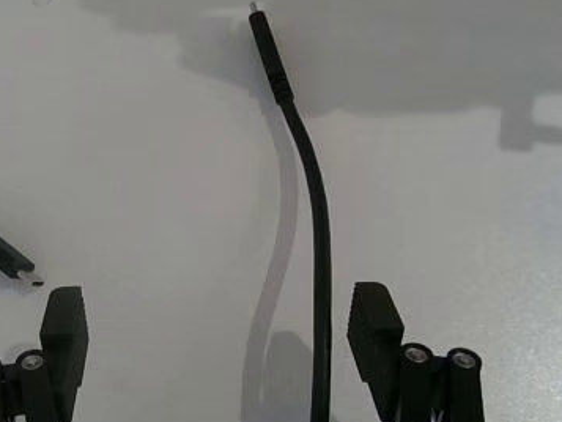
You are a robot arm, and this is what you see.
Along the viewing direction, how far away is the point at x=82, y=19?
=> 0.238 m.
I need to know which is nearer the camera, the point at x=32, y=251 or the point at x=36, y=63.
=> The point at x=32, y=251.
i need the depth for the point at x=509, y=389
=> 0.193 m.
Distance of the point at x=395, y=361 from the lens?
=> 0.153 m.
